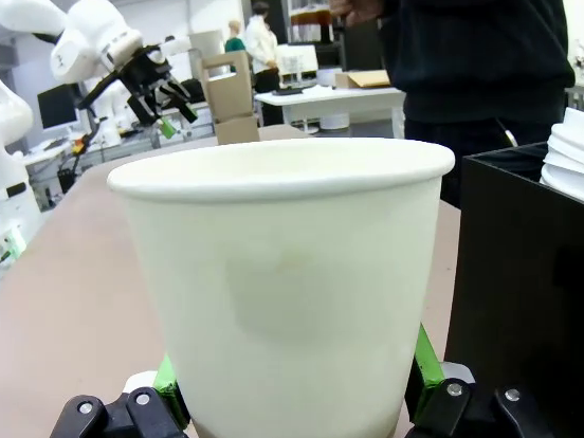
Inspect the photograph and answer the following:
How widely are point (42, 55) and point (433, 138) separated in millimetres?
6826

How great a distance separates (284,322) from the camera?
0.069 metres

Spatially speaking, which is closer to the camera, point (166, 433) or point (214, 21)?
point (166, 433)

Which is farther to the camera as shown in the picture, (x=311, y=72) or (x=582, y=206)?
(x=311, y=72)

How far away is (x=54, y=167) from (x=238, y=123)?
2.116 m

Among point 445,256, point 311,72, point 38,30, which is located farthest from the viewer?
point 311,72

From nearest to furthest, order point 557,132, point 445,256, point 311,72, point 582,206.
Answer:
point 582,206 < point 557,132 < point 445,256 < point 311,72

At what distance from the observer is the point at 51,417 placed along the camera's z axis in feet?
0.691

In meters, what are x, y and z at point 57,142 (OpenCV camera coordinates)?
(-1.790, -0.608, 2.550)

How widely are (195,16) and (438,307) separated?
6709 mm

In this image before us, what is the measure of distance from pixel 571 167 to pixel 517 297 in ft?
0.197

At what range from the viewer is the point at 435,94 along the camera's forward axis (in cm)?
53.9

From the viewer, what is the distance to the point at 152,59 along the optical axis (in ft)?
2.048

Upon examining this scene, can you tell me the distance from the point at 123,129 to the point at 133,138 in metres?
0.589

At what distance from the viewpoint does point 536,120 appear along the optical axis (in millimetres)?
450

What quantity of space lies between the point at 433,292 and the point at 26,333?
382 mm

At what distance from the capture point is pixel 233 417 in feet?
0.270

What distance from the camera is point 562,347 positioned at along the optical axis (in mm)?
121

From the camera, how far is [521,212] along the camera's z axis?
0.441 ft

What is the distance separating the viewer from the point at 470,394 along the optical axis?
0.294ft

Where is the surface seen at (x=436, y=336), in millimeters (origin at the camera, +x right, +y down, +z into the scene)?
(104, 83, 254)

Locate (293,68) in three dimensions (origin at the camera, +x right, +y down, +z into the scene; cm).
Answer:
(3.0, -206.1, 501.6)

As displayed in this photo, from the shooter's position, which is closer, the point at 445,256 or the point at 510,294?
the point at 510,294
